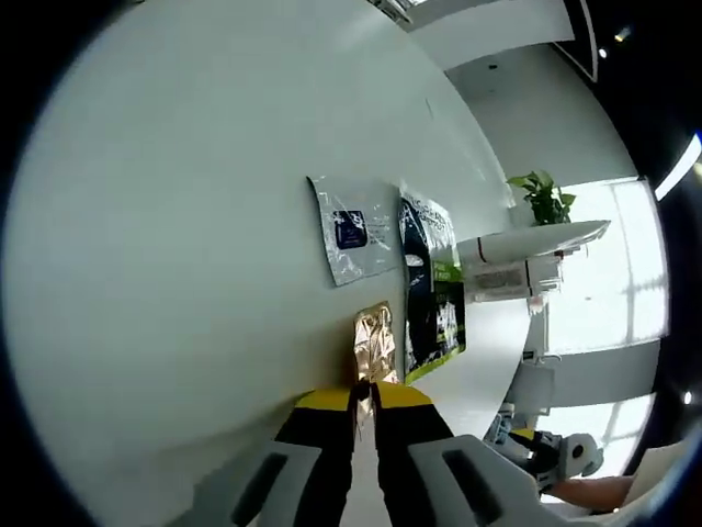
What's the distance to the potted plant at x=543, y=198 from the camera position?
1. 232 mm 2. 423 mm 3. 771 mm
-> 3.
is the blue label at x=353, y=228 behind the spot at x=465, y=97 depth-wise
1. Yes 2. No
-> 2.
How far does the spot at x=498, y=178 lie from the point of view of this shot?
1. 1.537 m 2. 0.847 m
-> 2.
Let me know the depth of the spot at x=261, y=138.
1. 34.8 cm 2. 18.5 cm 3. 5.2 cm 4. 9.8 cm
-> 4.
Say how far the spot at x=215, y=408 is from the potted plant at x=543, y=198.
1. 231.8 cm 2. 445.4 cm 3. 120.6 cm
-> 3.
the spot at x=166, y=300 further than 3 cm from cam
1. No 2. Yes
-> 2.
